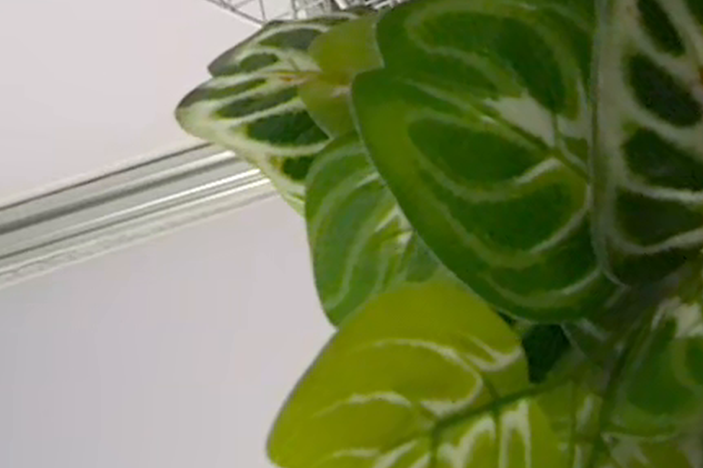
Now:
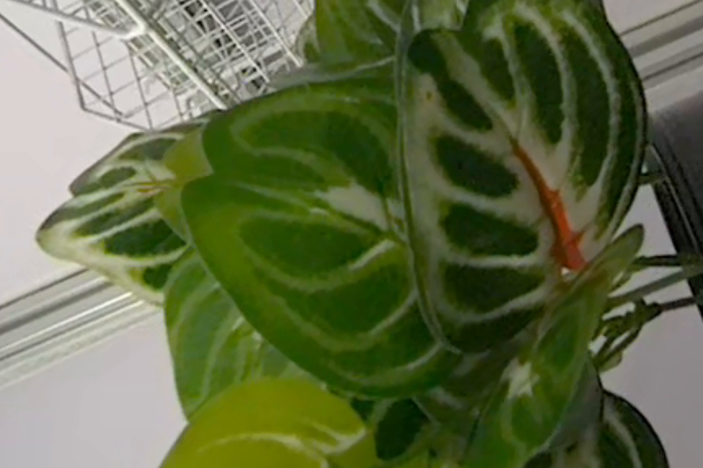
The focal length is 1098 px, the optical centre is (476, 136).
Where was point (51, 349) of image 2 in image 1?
[144, 226]
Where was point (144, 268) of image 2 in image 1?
[286, 157]
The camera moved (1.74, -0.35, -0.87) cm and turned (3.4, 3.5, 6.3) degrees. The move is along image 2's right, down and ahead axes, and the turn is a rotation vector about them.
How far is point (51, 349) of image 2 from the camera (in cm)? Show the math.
Match in image 1: (144, 226)
Lens distortion: small, but non-square pixels can throw off triangulation
Estimated depth: about 79.3 cm
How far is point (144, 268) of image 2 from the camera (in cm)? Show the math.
Match in image 1: (286, 157)
Lens distortion: small, but non-square pixels can throw off triangulation
Estimated depth: about 21.9 cm
